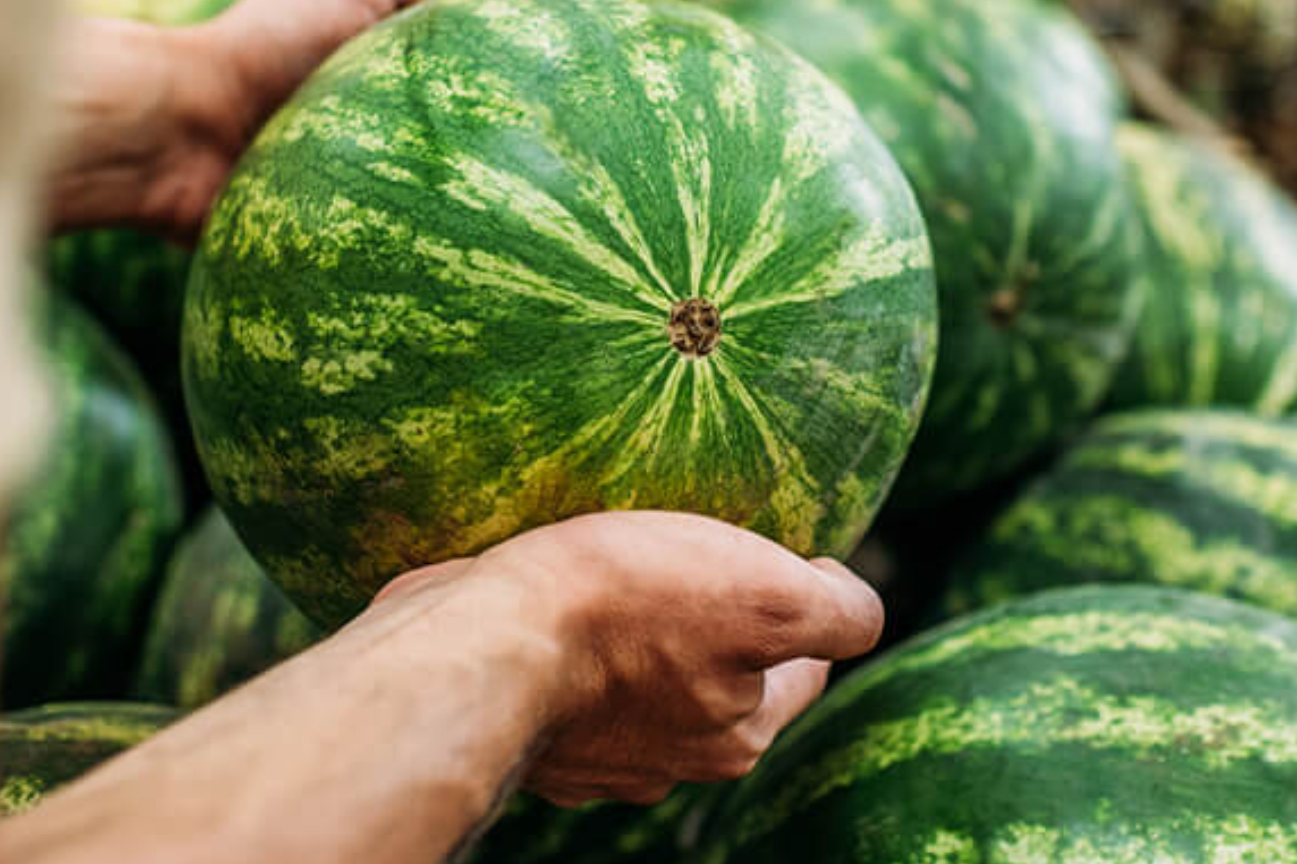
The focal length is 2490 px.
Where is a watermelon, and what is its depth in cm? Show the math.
Location: (549, 291)
Edges: (182, 352), (923, 230)
Apparent size = √((923 - 182)² + (352 - 230)²) = 751 px
Real size ≈ 25.0 cm
Distance from the camera = focal length × real size / apparent size = 2490 × 25.0 / 751 = 82.9 cm
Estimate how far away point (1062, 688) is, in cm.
91.4
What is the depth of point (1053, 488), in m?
1.14
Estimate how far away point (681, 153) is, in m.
0.84
